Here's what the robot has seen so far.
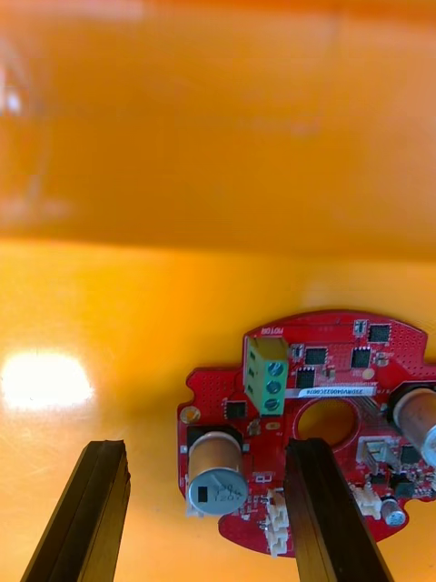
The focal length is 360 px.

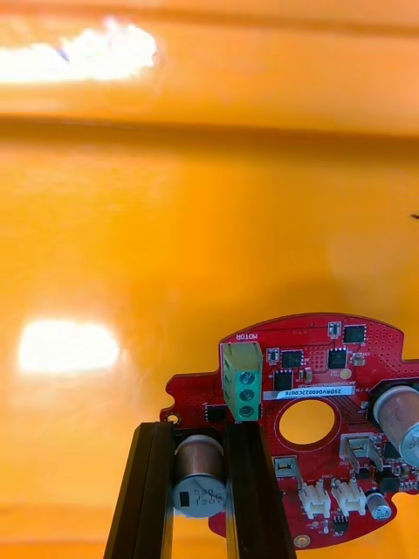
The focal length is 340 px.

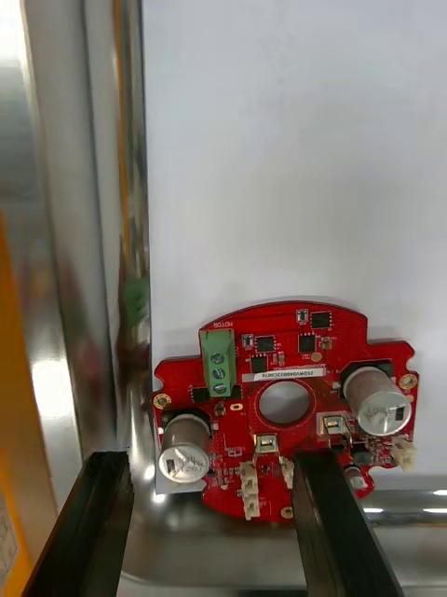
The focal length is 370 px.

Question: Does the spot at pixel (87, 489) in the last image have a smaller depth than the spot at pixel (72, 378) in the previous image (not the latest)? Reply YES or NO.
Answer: YES

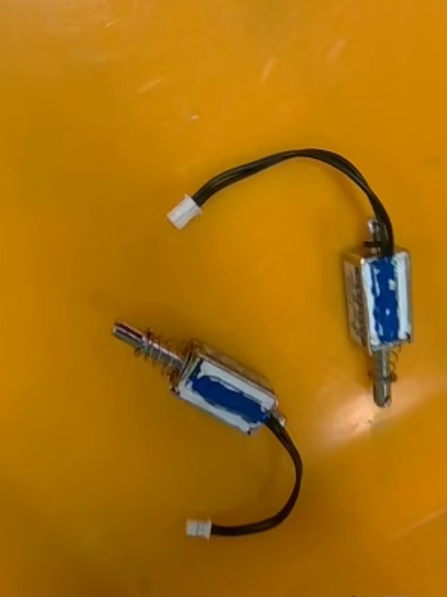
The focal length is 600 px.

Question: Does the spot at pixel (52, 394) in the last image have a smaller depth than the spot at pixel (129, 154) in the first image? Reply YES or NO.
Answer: NO

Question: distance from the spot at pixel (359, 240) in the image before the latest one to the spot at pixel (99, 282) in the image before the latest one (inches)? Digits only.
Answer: 3.0

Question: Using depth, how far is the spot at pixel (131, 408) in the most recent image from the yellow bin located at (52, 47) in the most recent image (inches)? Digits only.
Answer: 4.1

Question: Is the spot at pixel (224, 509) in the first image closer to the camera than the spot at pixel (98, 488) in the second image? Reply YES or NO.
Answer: YES

